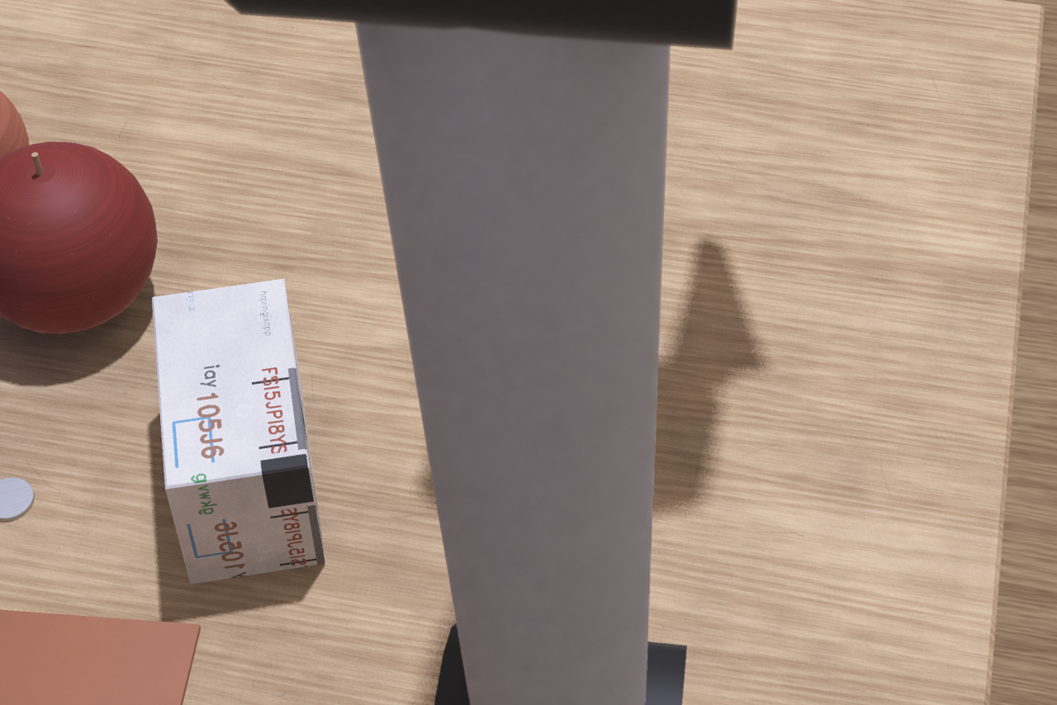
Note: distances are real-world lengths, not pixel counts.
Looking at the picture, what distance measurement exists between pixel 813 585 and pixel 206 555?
0.224m

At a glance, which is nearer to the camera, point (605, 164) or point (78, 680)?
point (605, 164)

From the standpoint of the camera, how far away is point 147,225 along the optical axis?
789 mm

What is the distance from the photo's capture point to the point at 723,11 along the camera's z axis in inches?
9.79

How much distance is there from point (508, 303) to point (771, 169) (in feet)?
1.832

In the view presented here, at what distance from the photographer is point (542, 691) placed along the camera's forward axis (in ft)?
1.553

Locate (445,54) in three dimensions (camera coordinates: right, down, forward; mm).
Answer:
(-12, -42, 274)

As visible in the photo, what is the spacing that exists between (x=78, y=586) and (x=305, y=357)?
0.135 m

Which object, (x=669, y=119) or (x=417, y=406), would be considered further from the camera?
(x=669, y=119)

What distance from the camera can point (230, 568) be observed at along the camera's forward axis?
2.385 feet

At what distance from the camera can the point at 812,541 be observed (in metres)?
0.739

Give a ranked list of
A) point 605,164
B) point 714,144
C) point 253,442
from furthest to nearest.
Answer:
point 714,144 → point 253,442 → point 605,164

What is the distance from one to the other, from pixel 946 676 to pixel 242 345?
282 millimetres

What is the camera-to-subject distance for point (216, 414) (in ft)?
2.314

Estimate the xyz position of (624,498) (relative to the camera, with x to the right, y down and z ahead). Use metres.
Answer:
(0.020, 0.030, 0.403)

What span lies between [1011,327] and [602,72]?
0.559 metres

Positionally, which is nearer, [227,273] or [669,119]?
[227,273]

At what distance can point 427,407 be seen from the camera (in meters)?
0.379

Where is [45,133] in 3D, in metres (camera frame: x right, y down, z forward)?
(-0.219, -0.100, 0.892)

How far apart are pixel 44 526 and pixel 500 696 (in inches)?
12.54

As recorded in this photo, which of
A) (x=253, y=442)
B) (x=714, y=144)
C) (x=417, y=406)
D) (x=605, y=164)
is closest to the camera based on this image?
(x=605, y=164)

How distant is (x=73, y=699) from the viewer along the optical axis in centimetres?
69.7

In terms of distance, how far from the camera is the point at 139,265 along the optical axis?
786mm
